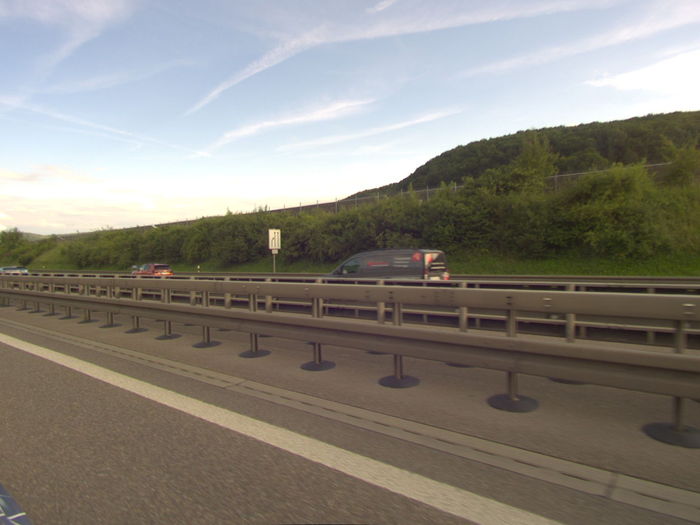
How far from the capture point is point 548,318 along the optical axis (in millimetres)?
5572

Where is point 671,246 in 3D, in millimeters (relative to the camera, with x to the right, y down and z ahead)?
(16856, -805, 23878)

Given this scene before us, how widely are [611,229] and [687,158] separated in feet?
26.5

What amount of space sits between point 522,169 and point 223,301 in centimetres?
2719

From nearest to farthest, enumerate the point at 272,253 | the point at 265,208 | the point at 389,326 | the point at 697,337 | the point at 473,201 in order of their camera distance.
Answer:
the point at 697,337 → the point at 389,326 → the point at 473,201 → the point at 272,253 → the point at 265,208

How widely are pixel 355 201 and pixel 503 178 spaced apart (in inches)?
639

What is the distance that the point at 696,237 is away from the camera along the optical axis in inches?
939

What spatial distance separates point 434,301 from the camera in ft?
15.5

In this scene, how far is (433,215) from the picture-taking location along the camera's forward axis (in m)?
31.6

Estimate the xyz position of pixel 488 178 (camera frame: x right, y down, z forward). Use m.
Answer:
(10.06, -5.96, 32.36)

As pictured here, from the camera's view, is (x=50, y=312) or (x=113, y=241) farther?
(x=113, y=241)

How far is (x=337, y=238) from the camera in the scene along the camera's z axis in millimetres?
37874

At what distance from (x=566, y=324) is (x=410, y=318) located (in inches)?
86.5

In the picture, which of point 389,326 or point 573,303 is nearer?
point 573,303

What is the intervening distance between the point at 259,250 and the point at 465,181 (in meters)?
20.1

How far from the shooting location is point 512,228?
29553 millimetres

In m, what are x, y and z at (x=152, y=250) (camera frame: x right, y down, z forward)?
(-25.57, -1.48, 55.16)

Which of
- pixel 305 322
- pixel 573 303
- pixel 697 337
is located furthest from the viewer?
pixel 305 322

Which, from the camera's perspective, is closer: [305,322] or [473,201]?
[305,322]

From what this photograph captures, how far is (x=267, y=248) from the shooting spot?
118 feet

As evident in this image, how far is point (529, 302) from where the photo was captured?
413 cm

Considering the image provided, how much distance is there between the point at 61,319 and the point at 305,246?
1078 inches

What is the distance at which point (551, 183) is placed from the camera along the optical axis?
3445 centimetres
